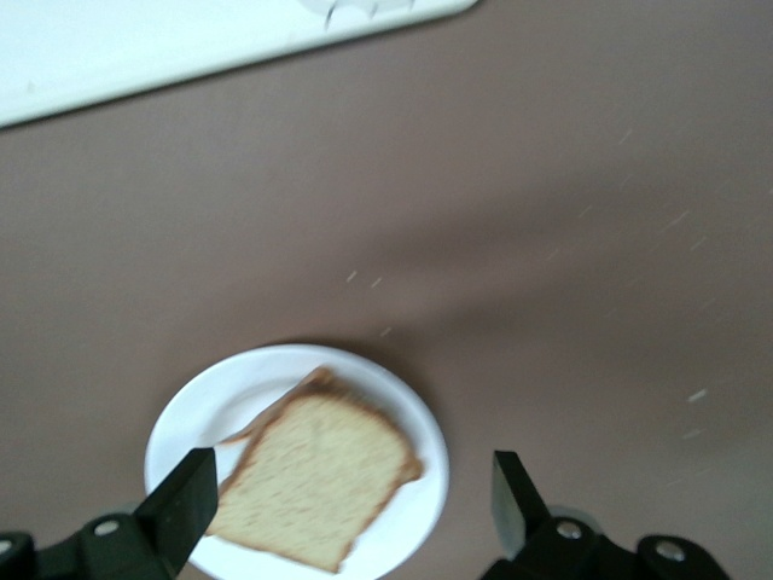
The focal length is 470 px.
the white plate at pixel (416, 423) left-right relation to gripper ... Right
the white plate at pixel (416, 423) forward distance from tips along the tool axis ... 17.3 centimeters
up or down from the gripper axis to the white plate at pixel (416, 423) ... Down
